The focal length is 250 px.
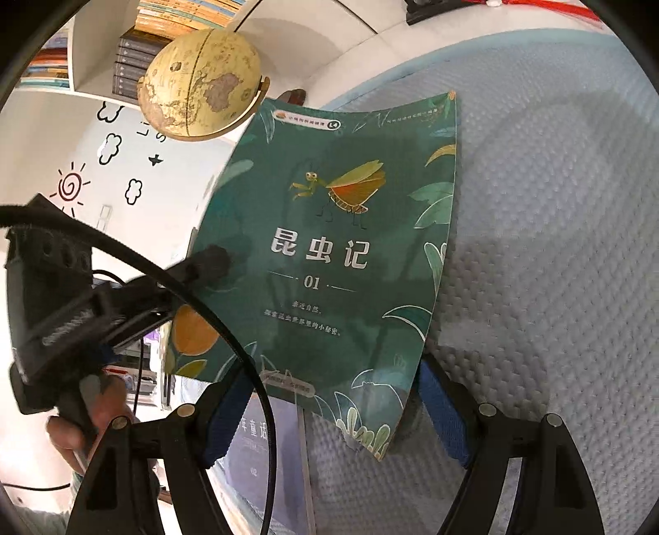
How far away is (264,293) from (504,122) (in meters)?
0.182

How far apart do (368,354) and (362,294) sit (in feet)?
0.110

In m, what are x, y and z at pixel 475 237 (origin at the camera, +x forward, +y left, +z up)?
(0.105, -0.068, 0.025)

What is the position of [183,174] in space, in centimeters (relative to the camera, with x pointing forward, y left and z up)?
(138.1, 101.7, 80.0)

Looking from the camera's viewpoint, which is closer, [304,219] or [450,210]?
[450,210]

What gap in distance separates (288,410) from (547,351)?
0.172 metres

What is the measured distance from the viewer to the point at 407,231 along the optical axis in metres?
0.134

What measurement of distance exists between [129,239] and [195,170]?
655 mm

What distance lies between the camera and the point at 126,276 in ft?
3.990

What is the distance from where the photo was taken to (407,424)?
11.0cm

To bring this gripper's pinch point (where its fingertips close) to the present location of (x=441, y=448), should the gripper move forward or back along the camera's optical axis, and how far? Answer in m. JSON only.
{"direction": "back", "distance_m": 0.036}

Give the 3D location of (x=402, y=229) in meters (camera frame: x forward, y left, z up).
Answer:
(0.137, -0.039, 0.035)

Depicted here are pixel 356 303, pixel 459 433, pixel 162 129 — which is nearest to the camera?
pixel 459 433

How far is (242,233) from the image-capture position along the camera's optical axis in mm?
162

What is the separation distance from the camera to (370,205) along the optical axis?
0.153 m

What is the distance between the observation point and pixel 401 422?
0.112m

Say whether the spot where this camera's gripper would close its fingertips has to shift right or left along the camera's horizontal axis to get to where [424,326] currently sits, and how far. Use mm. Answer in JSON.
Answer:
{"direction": "right", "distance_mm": 43}

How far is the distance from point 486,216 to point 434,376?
3.06 inches

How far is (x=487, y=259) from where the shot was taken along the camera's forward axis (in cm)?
9.9

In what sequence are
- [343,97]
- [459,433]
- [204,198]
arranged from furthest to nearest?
[204,198]
[343,97]
[459,433]

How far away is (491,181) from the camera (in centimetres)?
10.0

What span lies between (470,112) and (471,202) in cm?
6.9

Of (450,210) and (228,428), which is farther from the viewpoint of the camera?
(450,210)

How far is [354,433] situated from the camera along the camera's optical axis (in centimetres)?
12.8

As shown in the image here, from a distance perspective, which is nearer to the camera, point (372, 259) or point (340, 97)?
point (372, 259)

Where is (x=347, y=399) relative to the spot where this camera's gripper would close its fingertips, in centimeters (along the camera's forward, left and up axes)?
(0.7, -0.7, -2.6)

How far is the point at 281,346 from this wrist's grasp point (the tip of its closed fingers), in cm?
4.1
